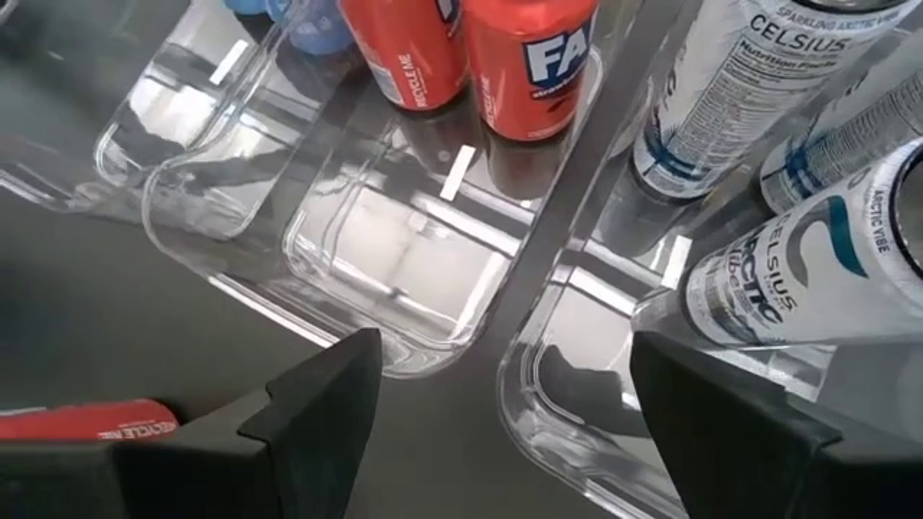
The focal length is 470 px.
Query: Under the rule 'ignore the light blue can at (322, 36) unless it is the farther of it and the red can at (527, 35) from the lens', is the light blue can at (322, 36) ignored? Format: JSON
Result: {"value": "no"}
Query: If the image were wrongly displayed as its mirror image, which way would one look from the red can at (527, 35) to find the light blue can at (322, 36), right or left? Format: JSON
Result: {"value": "right"}
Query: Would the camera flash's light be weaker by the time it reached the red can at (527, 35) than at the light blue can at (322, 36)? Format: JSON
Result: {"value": "no"}
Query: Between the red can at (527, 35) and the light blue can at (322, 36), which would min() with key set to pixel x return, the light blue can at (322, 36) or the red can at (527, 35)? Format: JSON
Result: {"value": "the light blue can"}
